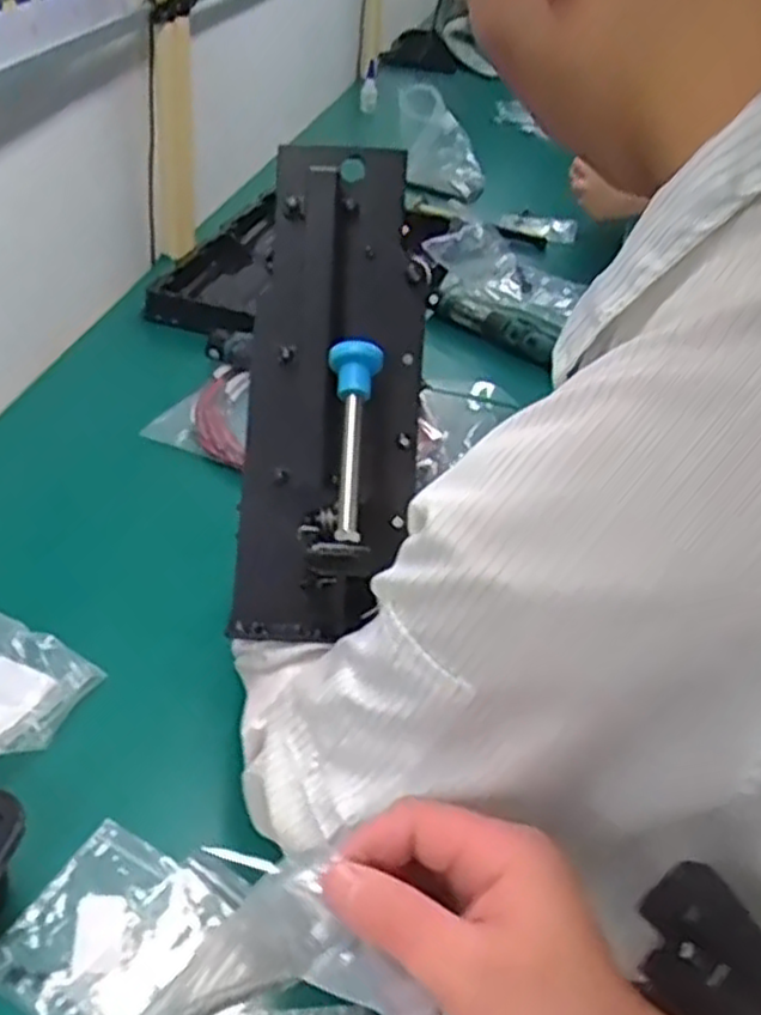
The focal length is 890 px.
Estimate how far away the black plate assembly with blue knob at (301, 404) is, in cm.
49.9
